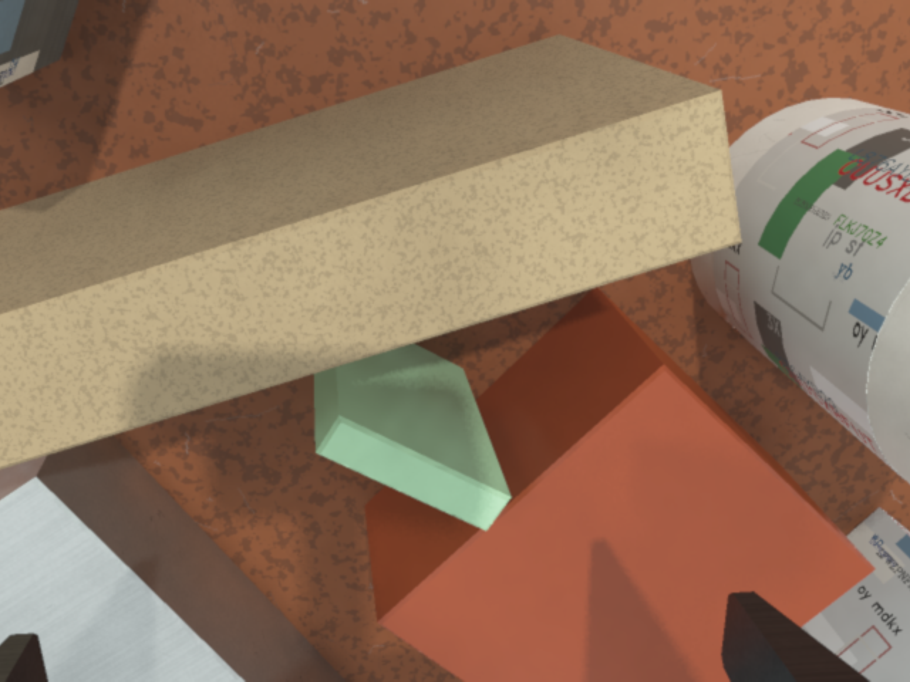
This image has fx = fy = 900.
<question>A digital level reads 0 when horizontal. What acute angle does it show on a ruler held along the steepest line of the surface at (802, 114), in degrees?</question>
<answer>90 degrees.</answer>
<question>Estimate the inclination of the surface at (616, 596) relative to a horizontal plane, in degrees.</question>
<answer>0 degrees.</answer>
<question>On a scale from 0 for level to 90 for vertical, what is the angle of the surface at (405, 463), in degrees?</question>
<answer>0 degrees.</answer>
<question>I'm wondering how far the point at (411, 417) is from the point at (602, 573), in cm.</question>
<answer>6 centimeters.</answer>
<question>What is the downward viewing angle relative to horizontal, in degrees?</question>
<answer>65 degrees.</answer>
